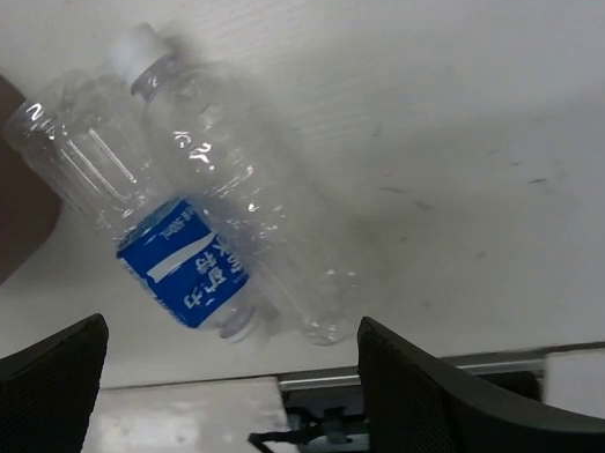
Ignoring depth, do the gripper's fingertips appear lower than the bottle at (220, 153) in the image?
Yes
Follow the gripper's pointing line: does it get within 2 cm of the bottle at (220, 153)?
No
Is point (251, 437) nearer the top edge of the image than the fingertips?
No
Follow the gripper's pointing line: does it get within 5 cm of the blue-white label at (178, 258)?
No
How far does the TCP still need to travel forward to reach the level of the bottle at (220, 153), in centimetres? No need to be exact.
16
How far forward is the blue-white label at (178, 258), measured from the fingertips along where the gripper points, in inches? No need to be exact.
4
